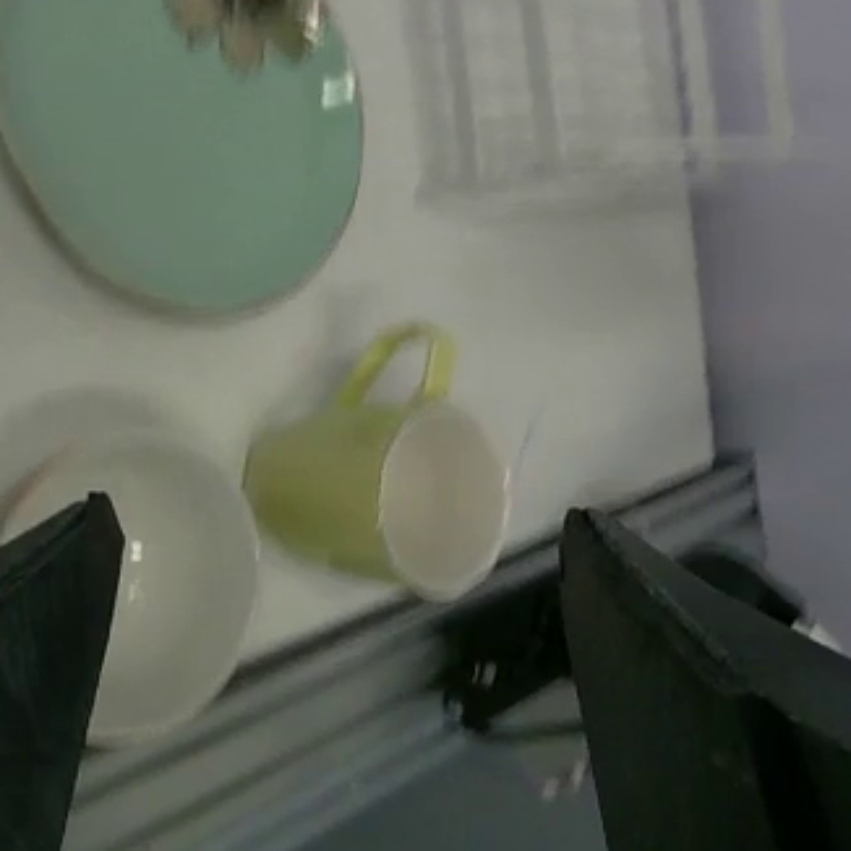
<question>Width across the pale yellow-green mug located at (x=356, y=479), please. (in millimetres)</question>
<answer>~96 mm</answer>
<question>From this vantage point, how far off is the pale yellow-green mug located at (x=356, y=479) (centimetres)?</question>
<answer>~42.9 cm</answer>
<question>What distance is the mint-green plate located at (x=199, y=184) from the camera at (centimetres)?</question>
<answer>~49.8 cm</answer>
